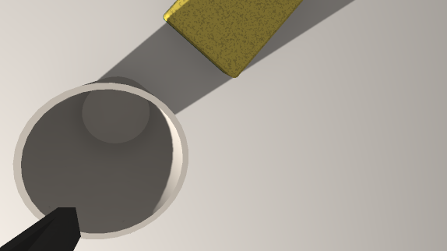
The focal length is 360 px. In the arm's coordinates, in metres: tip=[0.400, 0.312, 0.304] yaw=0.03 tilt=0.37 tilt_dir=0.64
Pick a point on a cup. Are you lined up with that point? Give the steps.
Cup: pixel (102, 158)
Going straight down, the gripper lands at: (180, 89)
Gap right in the picture ≈ -0.057 m
Gap up in the picture ≈ -0.039 m
Picture right, in the arm's axes = (cos(yaw), sin(yaw)) = (cos(0.03), sin(0.03)) = (1.000, 0.030)
Picture up, in the arm's axes = (-sin(yaw), cos(yaw)) = (-0.030, 1.000)
Move = gap right * picture right + gap up * picture up = -0.057 * (1.000, 0.030) + (-0.039) * (-0.030, 1.000) = (-0.056, -0.041) m
New position = tip + move = (0.400, 0.312) + (-0.056, -0.041) = (0.344, 0.271) m
Length of the move = sqrt((-0.056)^2 + (-0.041)^2) = 0.069 m
Lined up (within 0.02 m)? 0.069 >= 0.02, so no
